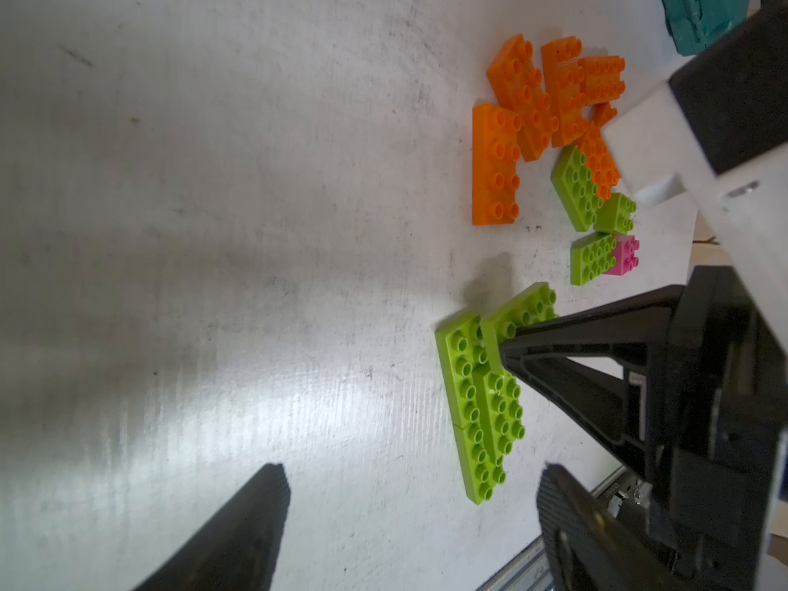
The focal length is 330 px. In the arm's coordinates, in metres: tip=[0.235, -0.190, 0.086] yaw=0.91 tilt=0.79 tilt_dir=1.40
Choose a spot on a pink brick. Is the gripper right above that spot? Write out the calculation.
Pink brick: at (624, 254)
Spot straight below the gripper: (306, 397)
Gap right in the picture ≈ 0.304 m
Gap up in the picture ≈ 0.055 m
Picture right, in the arm's axes = (cos(yaw), sin(yaw)) = (cos(0.91), sin(0.91)) = (0.614, 0.790)
Picture up, in the arm's axes = (-sin(yaw), cos(yaw)) = (-0.790, 0.614)
Move = gap right × picture right + gap up × picture up = 0.304 × (0.614, 0.790) + 0.055 × (-0.790, 0.614) = (0.143, 0.274) m
New position = tip + move = (0.235, -0.190) + (0.143, 0.274) = (0.378, 0.084) m
Distance to move = √(0.143² + 0.274²) = 0.309 m
Lined up (within 0.02 m)? 0.309 ≥ 0.02, so no
